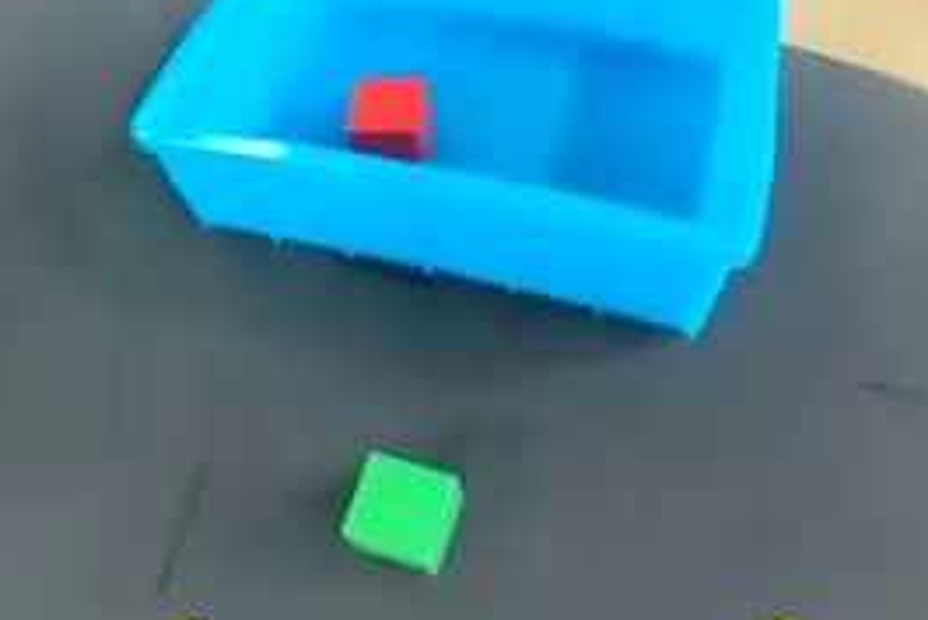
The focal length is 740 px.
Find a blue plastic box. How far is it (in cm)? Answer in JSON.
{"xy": [600, 47], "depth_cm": 33.4}
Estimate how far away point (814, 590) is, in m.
0.245
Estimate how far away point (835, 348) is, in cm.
27.8
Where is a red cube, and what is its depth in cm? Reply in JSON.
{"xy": [390, 117], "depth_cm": 28.5}
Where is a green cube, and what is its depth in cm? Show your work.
Position in the image: (404, 502)
Edge pixels: (353, 494), (453, 529)
Apparent size = sqrt((453 - 353)^2 + (529 - 494)^2) = 106 px
Physical size: about 3.3 cm
Distance = focal length * physical size / apparent size = 740 * 3.3 / 106 = 23.0 cm
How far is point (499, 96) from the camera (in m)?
0.325
